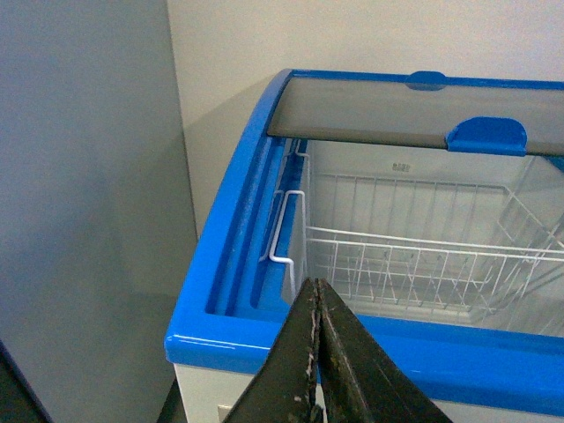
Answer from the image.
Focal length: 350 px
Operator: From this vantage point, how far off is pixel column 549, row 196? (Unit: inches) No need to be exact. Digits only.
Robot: 23
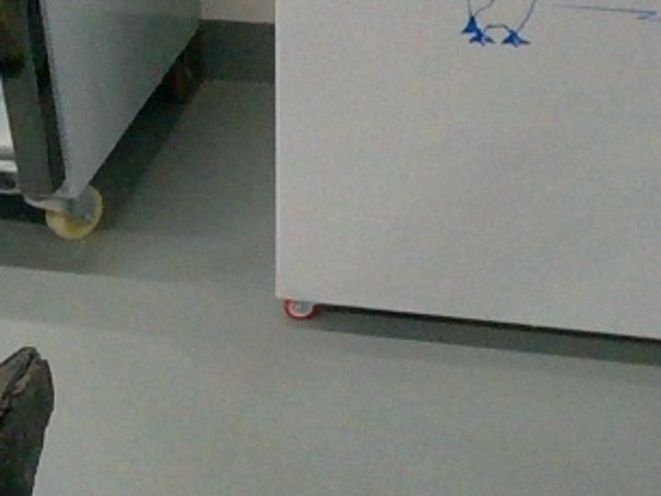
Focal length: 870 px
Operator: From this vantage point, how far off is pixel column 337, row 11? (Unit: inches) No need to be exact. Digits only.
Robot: 28
